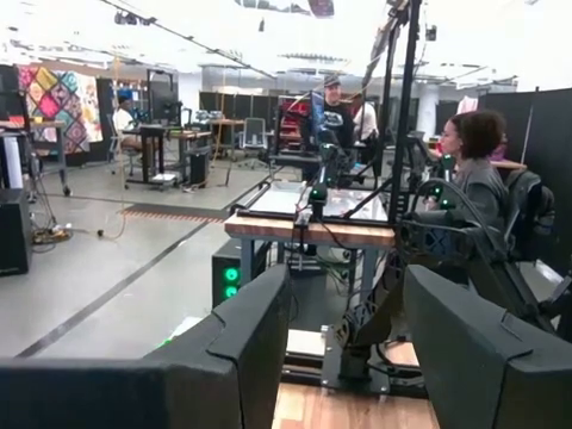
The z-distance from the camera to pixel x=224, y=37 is 18.1 feet.
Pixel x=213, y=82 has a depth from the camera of 18.9 feet.
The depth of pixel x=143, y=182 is 20.1 feet.
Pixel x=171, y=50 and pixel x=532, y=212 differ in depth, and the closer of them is pixel x=532, y=212.
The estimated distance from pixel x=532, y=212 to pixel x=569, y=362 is 7.5 feet.
